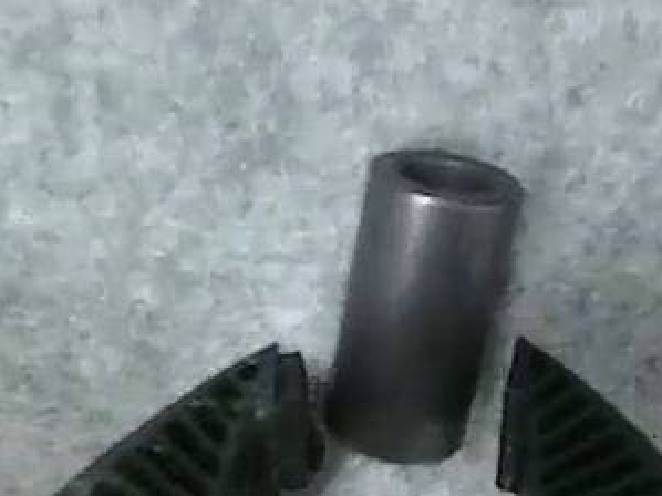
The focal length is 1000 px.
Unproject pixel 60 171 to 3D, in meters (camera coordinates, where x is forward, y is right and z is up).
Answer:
(0.123, -0.033, 0.009)

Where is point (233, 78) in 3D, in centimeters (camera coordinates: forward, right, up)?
(11.5, -1.1, 1.9)

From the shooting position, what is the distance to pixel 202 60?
0.115 meters

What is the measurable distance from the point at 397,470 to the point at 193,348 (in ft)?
0.103

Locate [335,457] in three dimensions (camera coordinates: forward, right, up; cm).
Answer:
(13.5, 0.1, -2.8)

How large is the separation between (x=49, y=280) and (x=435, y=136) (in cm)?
5.3

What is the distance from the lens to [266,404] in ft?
0.377

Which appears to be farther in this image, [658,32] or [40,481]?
[40,481]

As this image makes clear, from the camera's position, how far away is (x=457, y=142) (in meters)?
0.114

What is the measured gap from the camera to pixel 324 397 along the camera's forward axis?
13.0cm

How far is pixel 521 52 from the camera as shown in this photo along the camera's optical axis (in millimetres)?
109

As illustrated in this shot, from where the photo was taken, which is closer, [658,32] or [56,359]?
[658,32]

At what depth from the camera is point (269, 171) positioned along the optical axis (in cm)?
11.9

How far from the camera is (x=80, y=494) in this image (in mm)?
104

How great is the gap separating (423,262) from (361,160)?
16 millimetres

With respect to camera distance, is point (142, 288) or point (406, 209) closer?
point (406, 209)

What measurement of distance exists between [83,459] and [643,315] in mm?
77

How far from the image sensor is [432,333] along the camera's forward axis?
11.2 centimetres

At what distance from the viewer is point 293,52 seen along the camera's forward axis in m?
0.113

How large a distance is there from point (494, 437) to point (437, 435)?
14mm

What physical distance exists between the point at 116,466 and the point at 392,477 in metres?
0.042
